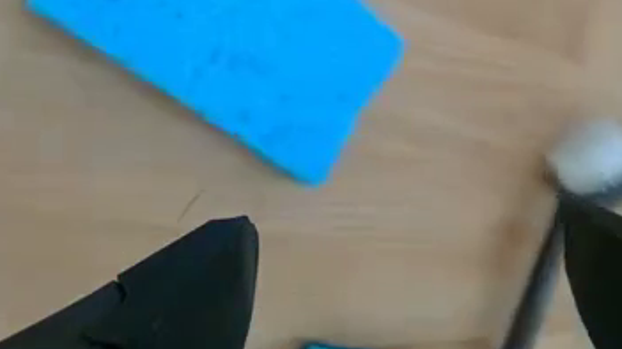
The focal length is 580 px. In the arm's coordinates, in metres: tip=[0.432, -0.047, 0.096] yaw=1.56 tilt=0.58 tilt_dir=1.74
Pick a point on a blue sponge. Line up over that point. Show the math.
Blue sponge: pixel (217, 73)
Going straight down, the gripper lands at: (234, 126)
Offset right in the picture: about -0.004 m
Offset up in the picture: about 0.017 m
Picture right, in the arm's axes = (cos(yaw), sin(yaw)) = (cos(1.56), sin(1.56)) = (0.011, 1.000)
Picture up, in the arm's axes = (-sin(yaw), cos(yaw)) = (-1.000, 0.011)
Move = offset right * picture right + offset up * picture up = -0.004 * (0.011, 1.000) + 0.017 * (-1.000, 0.011) = (-0.017, -0.004) m
New position = tip + move = (0.432, -0.047) + (-0.017, -0.004) = (0.415, -0.051) m
Distance to move = sqrt((-0.017)^2 + (-0.004)^2) = 0.017 m
Lined up before moving (within 0.02 m)? 0.017 < 0.02, so yes
